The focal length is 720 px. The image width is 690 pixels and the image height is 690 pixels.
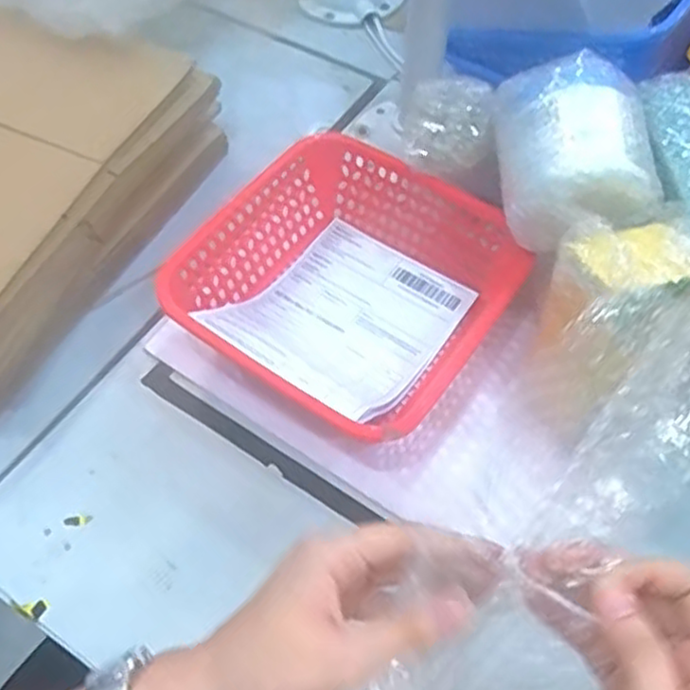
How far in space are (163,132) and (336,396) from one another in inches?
11.25

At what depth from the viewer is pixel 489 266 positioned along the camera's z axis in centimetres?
59.4

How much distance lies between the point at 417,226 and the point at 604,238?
0.644 feet

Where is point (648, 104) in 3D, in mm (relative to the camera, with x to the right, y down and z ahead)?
(223, -176, 530)

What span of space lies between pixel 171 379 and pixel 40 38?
33.7cm

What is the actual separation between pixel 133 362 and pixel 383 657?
0.357 meters

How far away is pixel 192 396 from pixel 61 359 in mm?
111

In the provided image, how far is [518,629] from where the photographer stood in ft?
1.499

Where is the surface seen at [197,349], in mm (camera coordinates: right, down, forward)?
(-121, 4, 590)

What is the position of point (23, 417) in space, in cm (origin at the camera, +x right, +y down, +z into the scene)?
(-24.7, 5.6, 55.4)

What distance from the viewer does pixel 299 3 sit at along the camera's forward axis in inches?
33.10

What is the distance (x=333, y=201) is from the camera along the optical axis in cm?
64.4

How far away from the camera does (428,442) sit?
544 mm

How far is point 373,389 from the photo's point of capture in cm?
54.7

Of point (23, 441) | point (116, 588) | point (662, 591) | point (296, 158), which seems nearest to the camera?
point (662, 591)

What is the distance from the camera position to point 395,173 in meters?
0.603

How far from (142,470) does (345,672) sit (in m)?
0.284

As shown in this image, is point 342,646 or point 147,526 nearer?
point 342,646

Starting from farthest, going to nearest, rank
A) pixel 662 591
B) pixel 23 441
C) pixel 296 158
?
pixel 296 158, pixel 23 441, pixel 662 591

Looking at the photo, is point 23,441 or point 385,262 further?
point 385,262

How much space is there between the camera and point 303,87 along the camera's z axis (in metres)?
0.773

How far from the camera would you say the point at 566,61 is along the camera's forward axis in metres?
0.503
